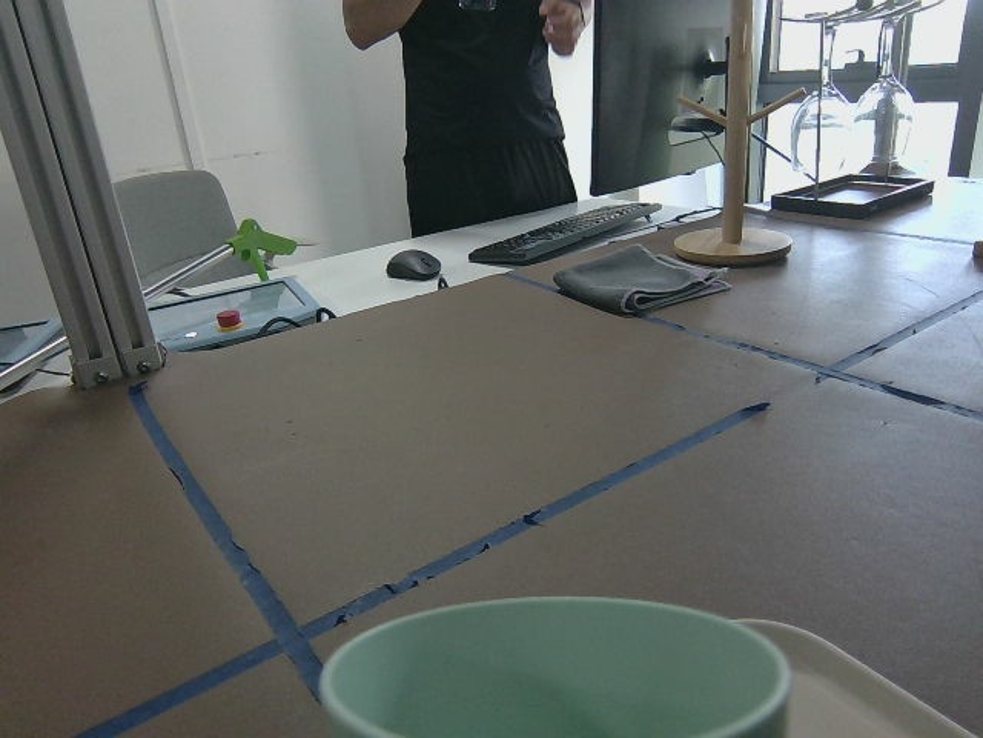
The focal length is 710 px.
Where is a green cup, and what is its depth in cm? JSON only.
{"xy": [544, 668], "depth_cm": 18.4}
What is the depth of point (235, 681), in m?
0.282
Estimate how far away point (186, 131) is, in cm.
240.9
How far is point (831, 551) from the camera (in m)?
0.325
